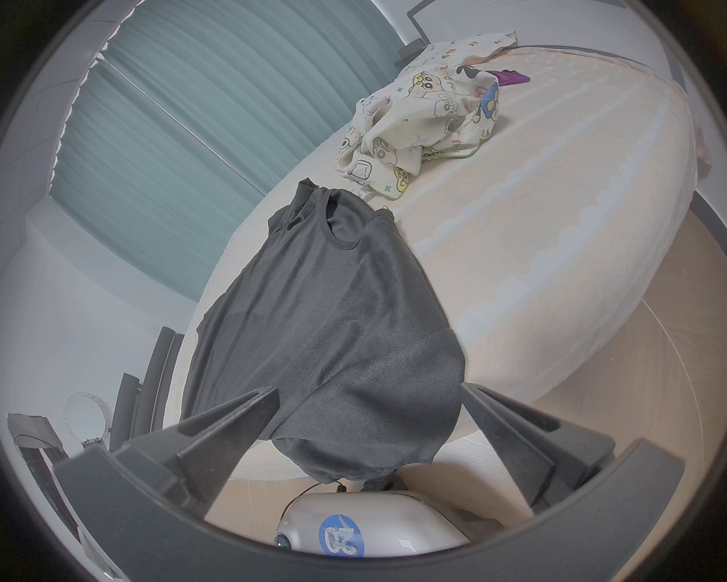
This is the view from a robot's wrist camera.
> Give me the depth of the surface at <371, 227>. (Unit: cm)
17.8
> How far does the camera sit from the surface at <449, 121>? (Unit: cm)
17.2
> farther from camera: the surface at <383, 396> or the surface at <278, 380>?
surface at <278, 380>
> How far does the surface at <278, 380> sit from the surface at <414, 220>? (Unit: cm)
19.9
